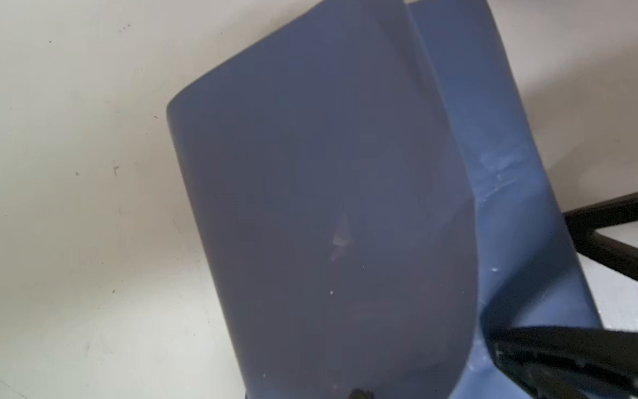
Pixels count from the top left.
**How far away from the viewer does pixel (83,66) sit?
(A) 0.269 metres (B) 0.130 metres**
(A) 0.269 metres

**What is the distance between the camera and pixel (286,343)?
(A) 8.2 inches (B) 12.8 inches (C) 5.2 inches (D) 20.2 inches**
(C) 5.2 inches

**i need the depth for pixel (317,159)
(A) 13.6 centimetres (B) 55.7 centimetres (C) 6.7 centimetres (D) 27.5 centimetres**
(A) 13.6 centimetres

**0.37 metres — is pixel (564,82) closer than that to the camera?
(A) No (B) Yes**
(B) Yes

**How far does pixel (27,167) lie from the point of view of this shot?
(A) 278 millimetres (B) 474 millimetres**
(A) 278 millimetres

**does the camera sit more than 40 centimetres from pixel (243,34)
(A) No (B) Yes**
(A) No

